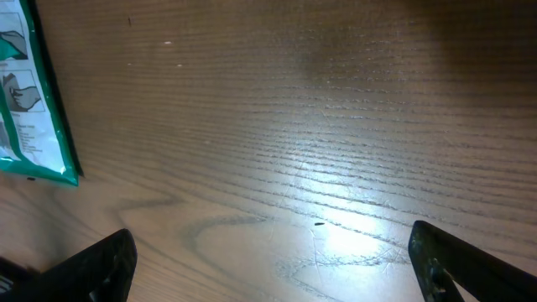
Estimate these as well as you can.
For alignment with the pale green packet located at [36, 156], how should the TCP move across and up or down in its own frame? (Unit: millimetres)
242 mm left / 52 mm down
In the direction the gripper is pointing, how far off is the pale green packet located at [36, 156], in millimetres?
181 mm
